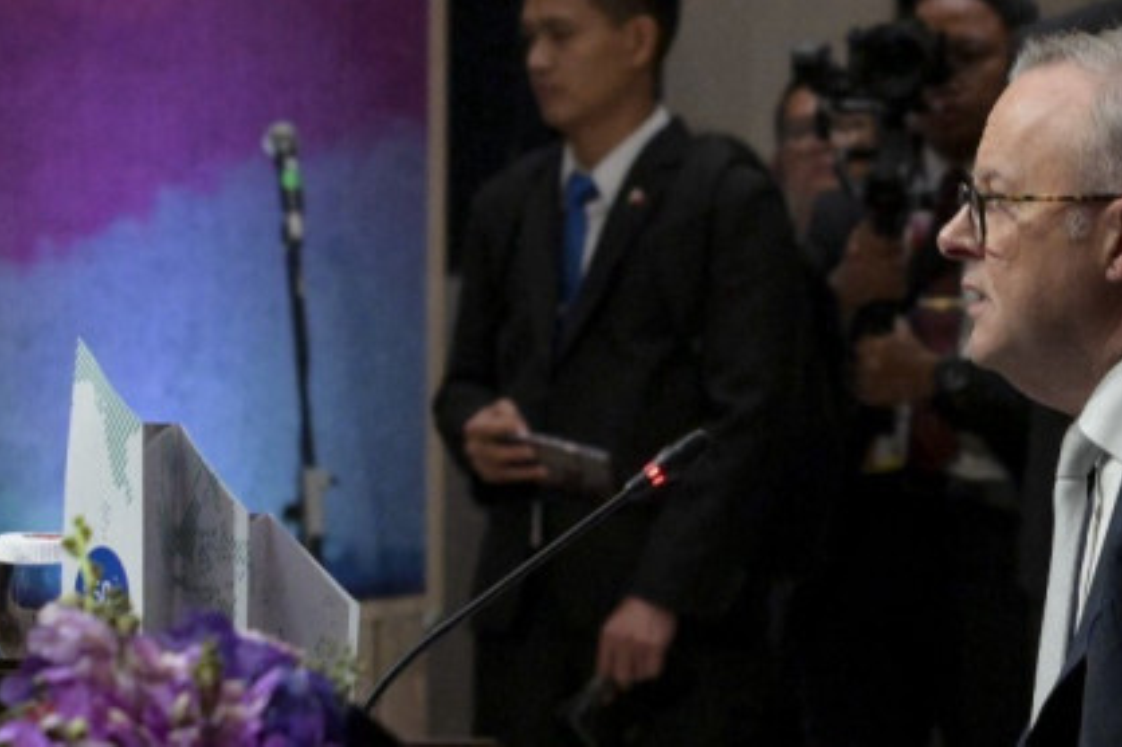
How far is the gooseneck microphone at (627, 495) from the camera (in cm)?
417.8
